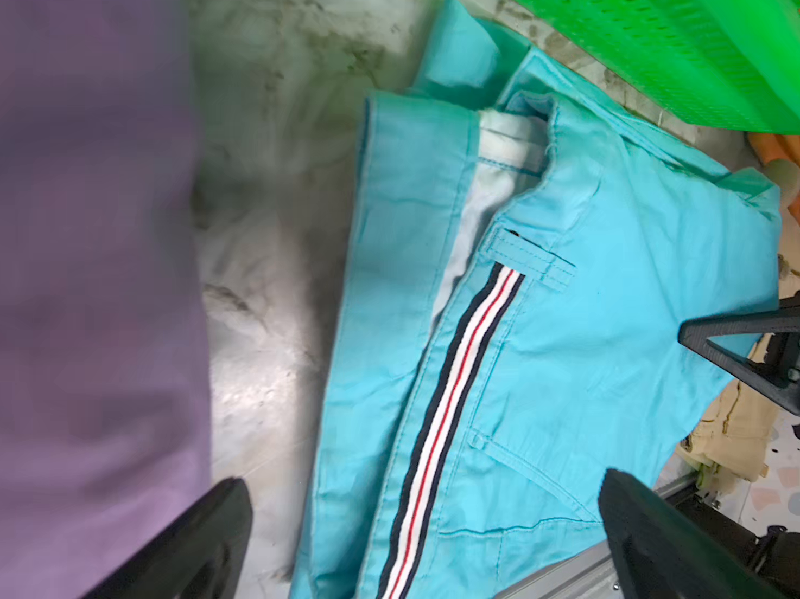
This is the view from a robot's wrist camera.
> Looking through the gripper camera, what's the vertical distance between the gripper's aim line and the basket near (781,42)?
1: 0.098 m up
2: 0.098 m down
1: 0.098 m up
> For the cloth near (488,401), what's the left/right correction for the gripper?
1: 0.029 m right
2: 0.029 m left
1: 0.029 m right
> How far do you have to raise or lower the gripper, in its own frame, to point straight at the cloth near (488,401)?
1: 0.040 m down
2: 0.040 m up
1: 0.040 m down
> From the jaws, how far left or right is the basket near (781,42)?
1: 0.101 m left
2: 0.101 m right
2: 0.101 m right
